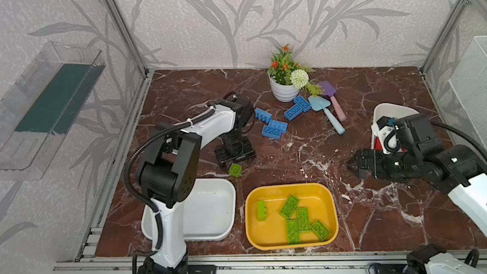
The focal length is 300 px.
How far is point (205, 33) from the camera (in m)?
1.136
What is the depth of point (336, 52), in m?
1.218
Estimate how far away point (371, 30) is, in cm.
113.6
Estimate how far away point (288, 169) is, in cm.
94.9
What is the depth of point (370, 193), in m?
0.901
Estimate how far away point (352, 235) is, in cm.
82.3
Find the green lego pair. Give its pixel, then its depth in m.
(318, 227), 0.815 m
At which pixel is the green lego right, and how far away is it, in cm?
(288, 208), 85.1 cm
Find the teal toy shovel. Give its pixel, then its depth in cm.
(317, 103), 109.7 cm
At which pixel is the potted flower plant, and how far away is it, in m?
(288, 78), 1.013 m
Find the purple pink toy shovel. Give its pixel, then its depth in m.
(328, 89), 1.162 m
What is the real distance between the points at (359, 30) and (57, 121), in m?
0.985
